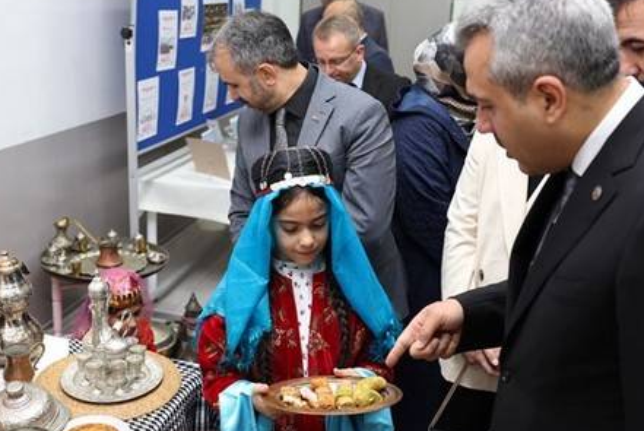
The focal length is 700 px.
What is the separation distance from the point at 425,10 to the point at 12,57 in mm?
4287

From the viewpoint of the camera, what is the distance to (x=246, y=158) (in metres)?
2.40

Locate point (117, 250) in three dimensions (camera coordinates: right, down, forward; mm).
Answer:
(-816, 139, 2739)

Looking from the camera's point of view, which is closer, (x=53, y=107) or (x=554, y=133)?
(x=554, y=133)

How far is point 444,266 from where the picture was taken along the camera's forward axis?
7.00 ft

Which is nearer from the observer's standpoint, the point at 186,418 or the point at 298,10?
the point at 186,418

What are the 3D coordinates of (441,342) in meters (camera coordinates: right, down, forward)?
(0.26, 0.28, 1.56)

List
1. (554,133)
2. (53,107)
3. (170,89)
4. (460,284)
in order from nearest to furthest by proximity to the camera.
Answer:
(554,133), (460,284), (53,107), (170,89)

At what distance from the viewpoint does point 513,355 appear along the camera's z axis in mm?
1180

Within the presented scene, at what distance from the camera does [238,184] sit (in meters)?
2.40

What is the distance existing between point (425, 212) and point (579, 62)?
1.48 metres

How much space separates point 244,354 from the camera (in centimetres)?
172

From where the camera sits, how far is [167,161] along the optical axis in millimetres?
3807

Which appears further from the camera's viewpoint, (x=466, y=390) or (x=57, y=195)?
(x=57, y=195)

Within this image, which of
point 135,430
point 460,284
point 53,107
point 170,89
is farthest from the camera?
point 170,89

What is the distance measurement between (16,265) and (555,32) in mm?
1403

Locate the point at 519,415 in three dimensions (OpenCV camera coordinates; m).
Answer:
(0.32, 0.33, 1.16)

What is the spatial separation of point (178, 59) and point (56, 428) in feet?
7.89

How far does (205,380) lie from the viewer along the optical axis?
173 cm

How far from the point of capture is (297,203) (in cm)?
171

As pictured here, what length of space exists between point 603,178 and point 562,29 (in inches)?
9.0

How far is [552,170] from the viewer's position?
118 centimetres

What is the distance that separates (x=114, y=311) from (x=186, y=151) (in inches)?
79.1
